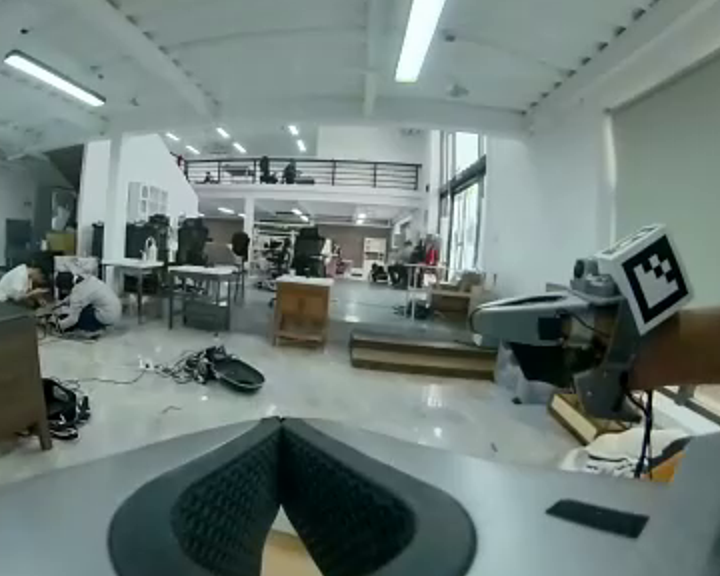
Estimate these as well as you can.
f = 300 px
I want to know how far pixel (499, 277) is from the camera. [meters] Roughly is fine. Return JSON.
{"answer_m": 4.40}
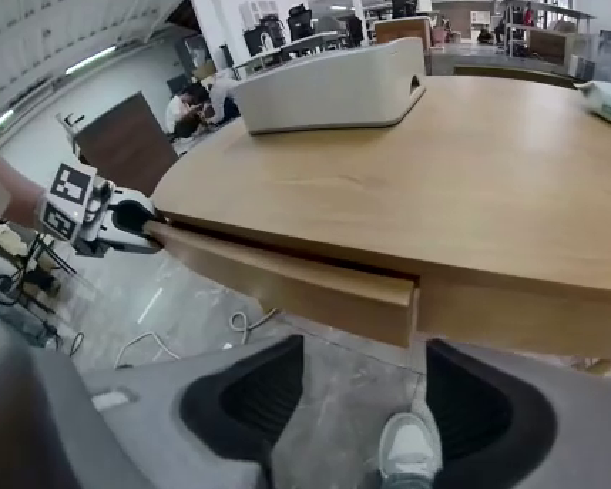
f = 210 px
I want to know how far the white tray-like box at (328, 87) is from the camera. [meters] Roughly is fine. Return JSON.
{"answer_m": 0.21}
